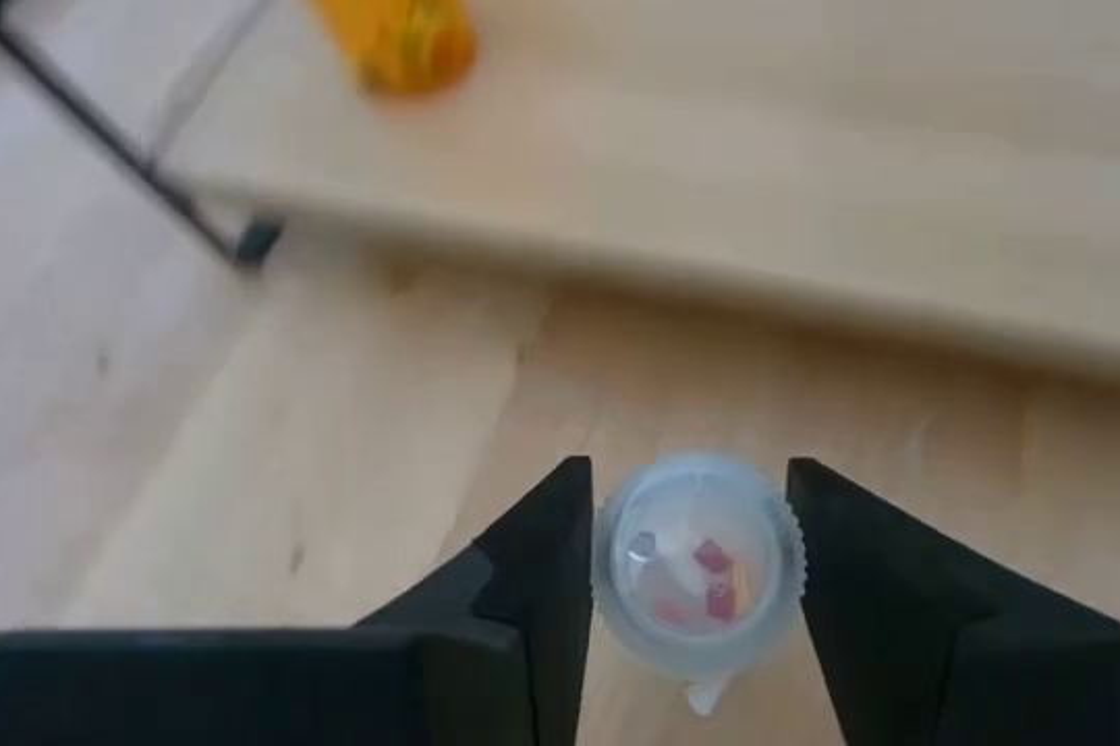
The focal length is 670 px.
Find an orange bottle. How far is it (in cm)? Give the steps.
Position in the image: (403, 38)
Edges: (339, 47), (476, 47)
Apparent size = 476 - 339 = 137 px
True size ≈ 3.8 cm
Distance = focal length × true size / apparent size = 670 × 3.8 / 137 = 18.6 cm
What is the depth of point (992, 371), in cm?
19.3
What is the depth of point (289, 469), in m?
0.198
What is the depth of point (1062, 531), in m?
0.173
